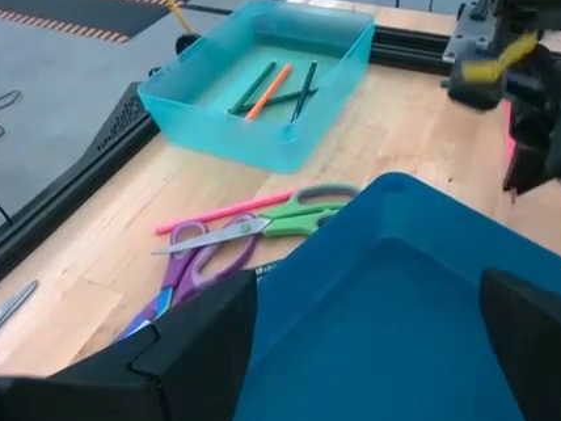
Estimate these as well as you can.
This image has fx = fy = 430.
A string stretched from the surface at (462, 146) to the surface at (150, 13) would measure two hundred ninety-five centimetres.
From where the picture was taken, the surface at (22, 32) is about two hundred ninety centimetres away.
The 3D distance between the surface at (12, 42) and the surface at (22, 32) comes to fourteen centimetres.
